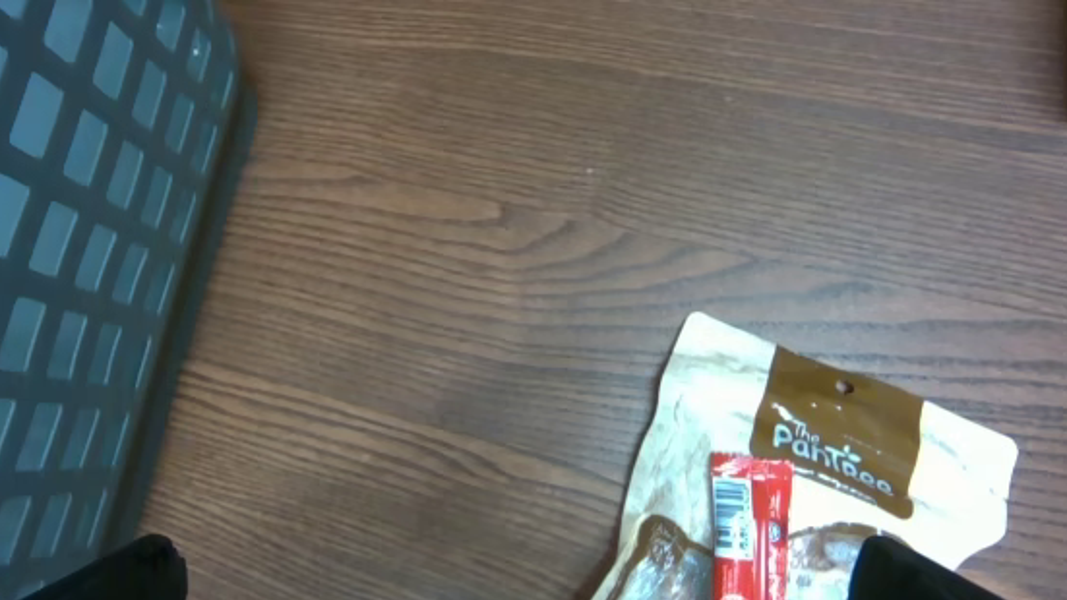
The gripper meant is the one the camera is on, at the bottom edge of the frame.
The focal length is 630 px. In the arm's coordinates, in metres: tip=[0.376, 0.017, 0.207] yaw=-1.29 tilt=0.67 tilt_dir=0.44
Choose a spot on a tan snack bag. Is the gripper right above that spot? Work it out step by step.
Tan snack bag: pixel (903, 471)
Going straight down, the gripper lands at: (559, 512)
Offset right in the image ~ 0.149 m
Offset up in the image ~ 0.020 m
Image right, in the arm's axes = (cos(yaw), sin(yaw)) = (cos(-1.29), sin(-1.29)) = (0.277, -0.961)
Image up, in the arm's axes = (-sin(yaw), cos(yaw)) = (0.961, 0.277)
Move = offset right * image right + offset up * image up = 0.149 * (0.277, -0.961) + 0.020 * (0.961, 0.277) = (0.060, -0.138) m
Goal = tip + move = (0.376, 0.017) + (0.060, -0.138) = (0.436, -0.121) m
Length of the move = sqrt(0.060**2 + (-0.138)**2) = 0.150 m
Lined up (within 0.02 m)? 0.150 >= 0.02, so no
